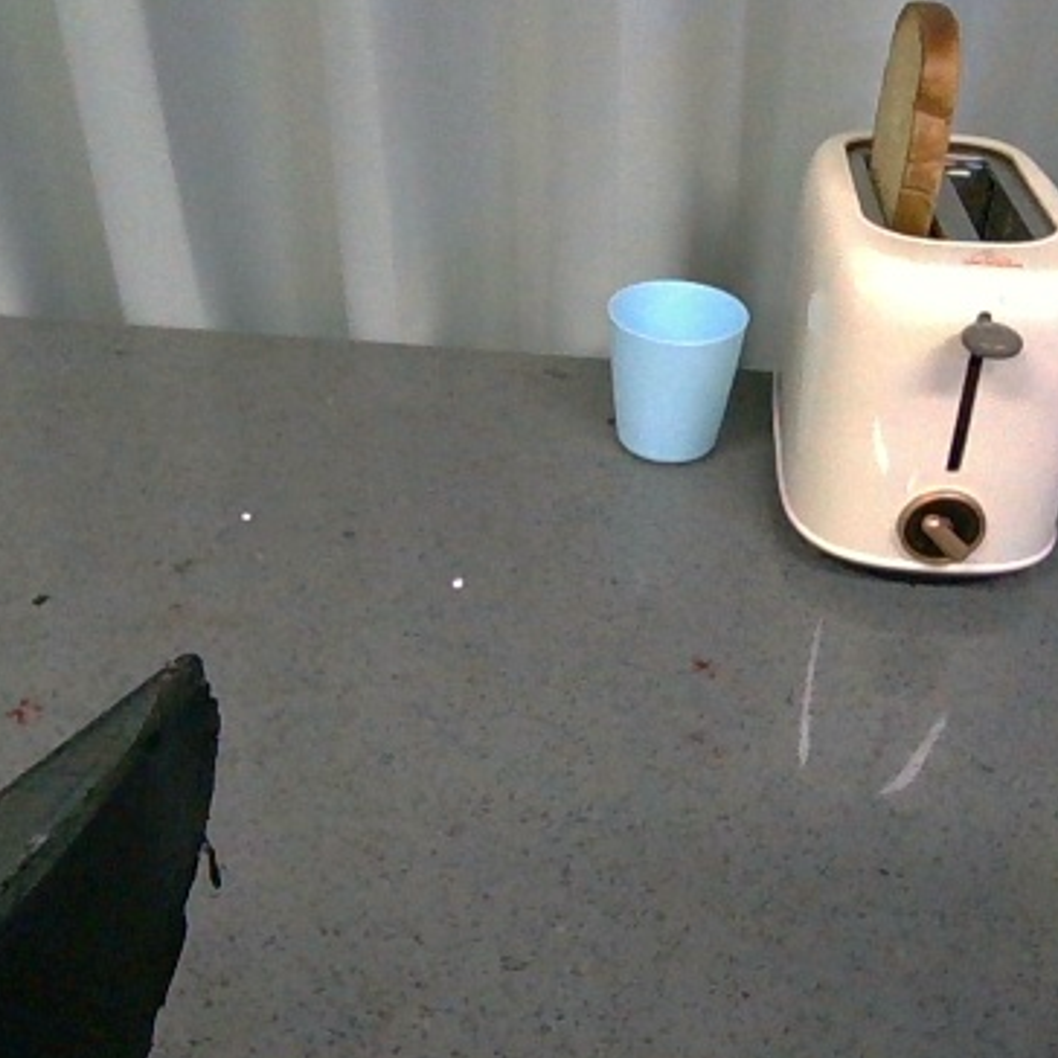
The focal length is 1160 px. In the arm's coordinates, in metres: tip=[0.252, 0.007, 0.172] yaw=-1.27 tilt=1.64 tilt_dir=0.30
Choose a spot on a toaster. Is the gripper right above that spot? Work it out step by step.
Toaster: pixel (940, 358)
Spot straight below the gripper: below the image
Offset right in the image: about 0.150 m
Offset up in the image: about 0.382 m
Image right, in the arm's axes = (cos(yaw), sin(yaw)) = (cos(-1.27), sin(-1.27)) = (0.296, -0.955)
Image up, in the arm's axes = (-sin(yaw), cos(yaw)) = (0.955, 0.296)
Move = offset right * image right + offset up * image up = 0.150 * (0.296, -0.955) + 0.382 * (0.955, 0.296) = (0.409, -0.030) m
Goal = tip + move = (0.252, 0.007) + (0.409, -0.030) = (0.661, -0.023) m
Distance to move = sqrt(0.409^2 + (-0.030)^2) = 0.410 m
Lined up (within 0.02 m)? 0.410 >= 0.02, so no
